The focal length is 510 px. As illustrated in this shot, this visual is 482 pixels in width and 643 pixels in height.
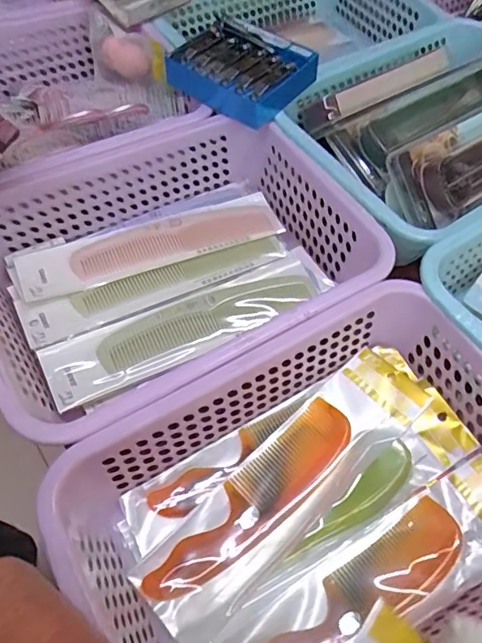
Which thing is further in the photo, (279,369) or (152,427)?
(279,369)

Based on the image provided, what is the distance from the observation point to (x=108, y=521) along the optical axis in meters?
0.378

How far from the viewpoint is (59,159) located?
480mm

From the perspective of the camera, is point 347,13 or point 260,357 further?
point 347,13

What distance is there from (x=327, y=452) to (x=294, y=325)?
106mm

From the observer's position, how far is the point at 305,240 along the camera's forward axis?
0.530m

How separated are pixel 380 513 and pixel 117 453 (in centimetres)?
20.9

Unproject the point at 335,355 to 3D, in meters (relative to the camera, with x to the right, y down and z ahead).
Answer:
(0.082, 0.030, 0.438)

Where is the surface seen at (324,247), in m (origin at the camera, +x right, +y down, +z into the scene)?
(0.084, -0.074, 0.511)

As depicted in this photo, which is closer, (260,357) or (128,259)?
(260,357)

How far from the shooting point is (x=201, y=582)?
1.184 feet

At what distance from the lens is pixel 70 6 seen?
0.625m

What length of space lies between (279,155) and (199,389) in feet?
0.924

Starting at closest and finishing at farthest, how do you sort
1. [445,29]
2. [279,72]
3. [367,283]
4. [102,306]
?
[367,283] → [102,306] → [279,72] → [445,29]

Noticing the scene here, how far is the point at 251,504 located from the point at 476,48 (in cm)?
61.3

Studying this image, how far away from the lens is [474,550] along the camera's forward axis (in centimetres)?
39.0

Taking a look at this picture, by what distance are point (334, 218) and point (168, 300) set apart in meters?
0.177

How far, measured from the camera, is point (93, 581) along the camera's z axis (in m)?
0.306

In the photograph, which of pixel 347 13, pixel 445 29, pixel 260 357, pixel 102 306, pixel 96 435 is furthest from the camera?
pixel 347 13

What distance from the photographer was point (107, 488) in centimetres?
36.5

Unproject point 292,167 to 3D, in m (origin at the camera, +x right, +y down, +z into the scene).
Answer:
(0.052, -0.156, 0.519)

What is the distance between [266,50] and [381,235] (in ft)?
0.808

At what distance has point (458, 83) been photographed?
1.858 feet
